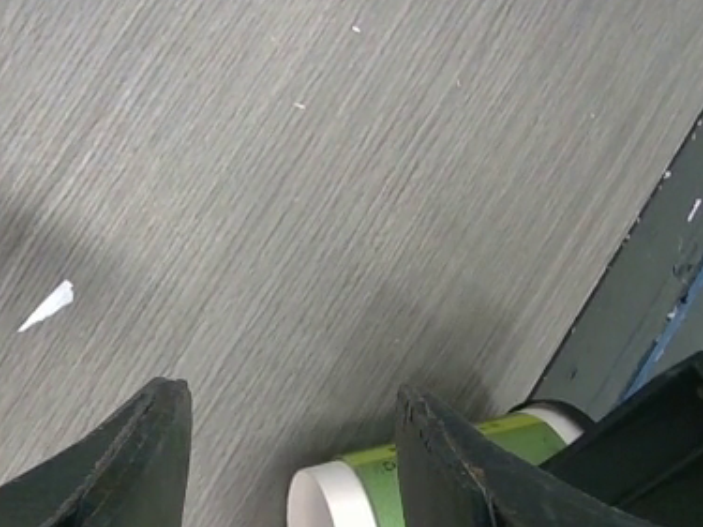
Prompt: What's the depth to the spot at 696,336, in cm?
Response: Looks like 39.9 cm.

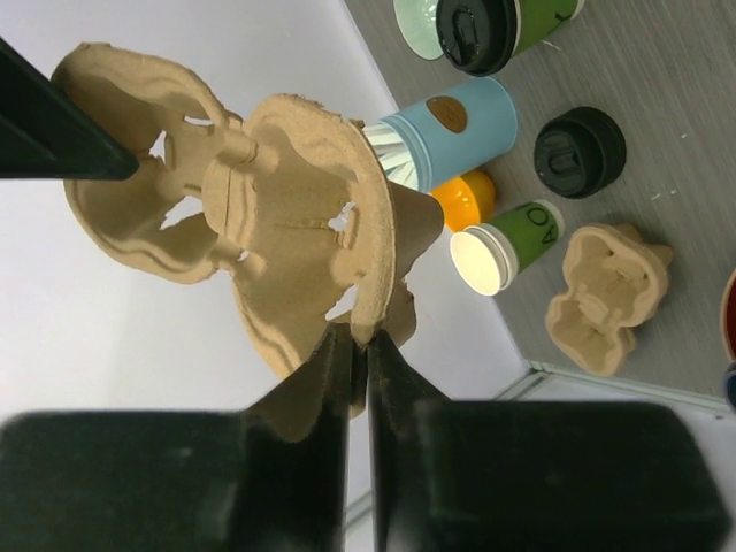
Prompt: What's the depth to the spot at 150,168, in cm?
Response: Looks like 24.2 cm.

